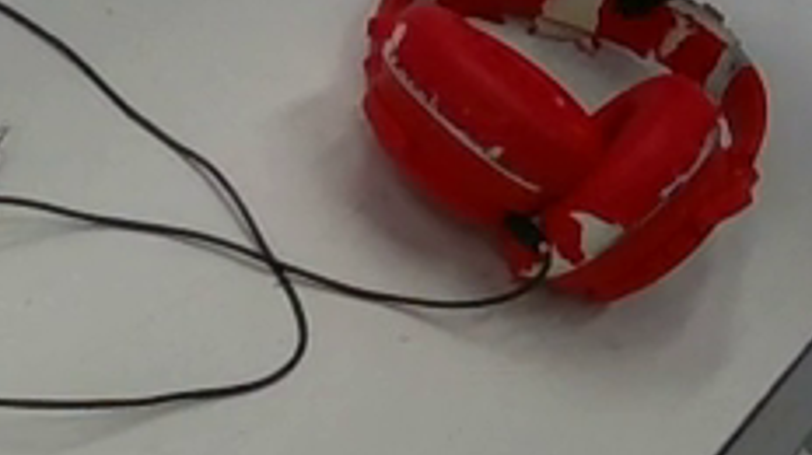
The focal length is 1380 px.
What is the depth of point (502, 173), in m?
0.47
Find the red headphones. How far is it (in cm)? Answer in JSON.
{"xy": [631, 180], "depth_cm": 46.7}
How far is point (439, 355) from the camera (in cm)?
49.0
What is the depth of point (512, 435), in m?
0.48
